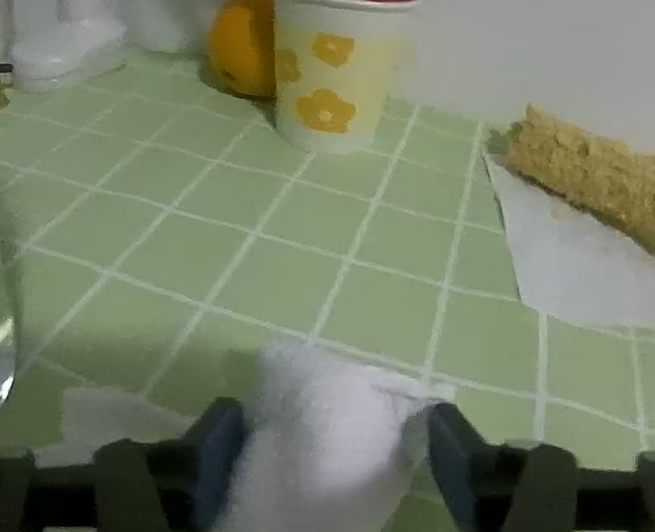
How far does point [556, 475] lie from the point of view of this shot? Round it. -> It's roughly 8 cm from the lens.
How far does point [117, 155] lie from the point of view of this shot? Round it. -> It's roughly 28 cm from the lens.
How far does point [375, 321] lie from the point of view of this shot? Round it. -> It's roughly 21 cm from the lens.
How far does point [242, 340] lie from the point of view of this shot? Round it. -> It's roughly 20 cm from the lens.
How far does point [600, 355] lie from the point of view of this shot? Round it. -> It's roughly 21 cm from the lens.
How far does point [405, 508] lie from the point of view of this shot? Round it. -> It's roughly 15 cm from the lens.
